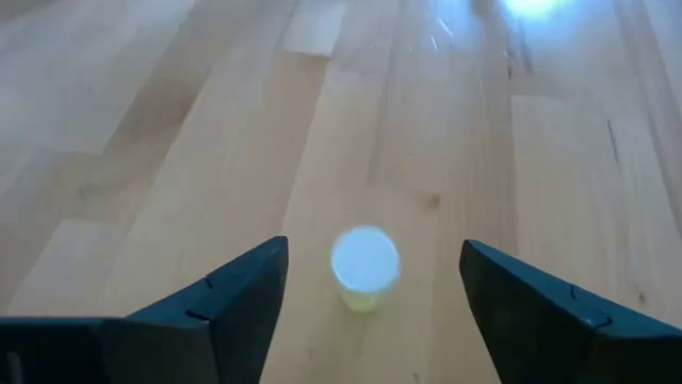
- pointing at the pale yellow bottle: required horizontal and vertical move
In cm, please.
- Left 0.1 cm, down 1.6 cm
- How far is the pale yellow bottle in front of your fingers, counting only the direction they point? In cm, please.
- Around 2.5 cm
